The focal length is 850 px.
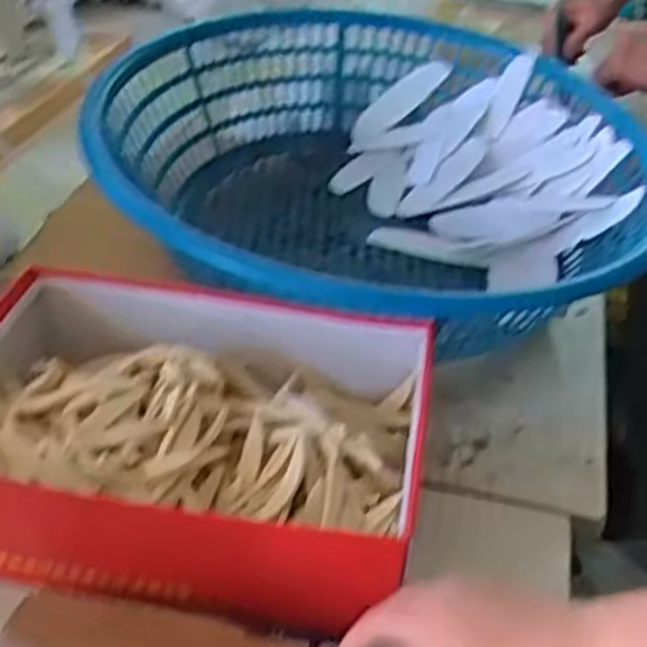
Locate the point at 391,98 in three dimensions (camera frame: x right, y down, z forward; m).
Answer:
(0.081, -0.267, 1.000)

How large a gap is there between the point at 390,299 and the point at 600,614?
0.272 meters

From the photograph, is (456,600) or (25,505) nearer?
(456,600)

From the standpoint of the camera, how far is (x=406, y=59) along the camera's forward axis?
102.1 centimetres

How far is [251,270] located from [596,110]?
1.572 ft

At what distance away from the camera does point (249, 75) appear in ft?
3.163

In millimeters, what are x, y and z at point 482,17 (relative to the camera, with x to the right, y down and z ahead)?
(248, -478, 1304)

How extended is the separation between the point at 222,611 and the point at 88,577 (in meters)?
0.090

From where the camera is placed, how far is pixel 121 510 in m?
0.504

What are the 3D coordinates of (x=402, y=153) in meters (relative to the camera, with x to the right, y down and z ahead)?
(0.091, -0.196, 0.972)

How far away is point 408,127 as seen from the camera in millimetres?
990

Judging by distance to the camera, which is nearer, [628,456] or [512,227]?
[512,227]

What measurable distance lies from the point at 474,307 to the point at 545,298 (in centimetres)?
5.8

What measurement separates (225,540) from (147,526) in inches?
1.79

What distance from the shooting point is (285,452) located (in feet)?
1.954

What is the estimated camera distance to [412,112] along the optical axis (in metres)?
0.996

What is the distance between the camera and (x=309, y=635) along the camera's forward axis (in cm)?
55.2

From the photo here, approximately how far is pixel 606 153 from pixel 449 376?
0.304 metres

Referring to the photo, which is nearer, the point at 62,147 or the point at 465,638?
the point at 465,638

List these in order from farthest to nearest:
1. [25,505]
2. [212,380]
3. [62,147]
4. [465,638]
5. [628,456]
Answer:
[628,456]
[62,147]
[212,380]
[25,505]
[465,638]

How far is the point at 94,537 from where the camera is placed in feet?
1.728

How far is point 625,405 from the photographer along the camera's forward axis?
1245mm

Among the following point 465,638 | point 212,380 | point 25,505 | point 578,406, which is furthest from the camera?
point 578,406
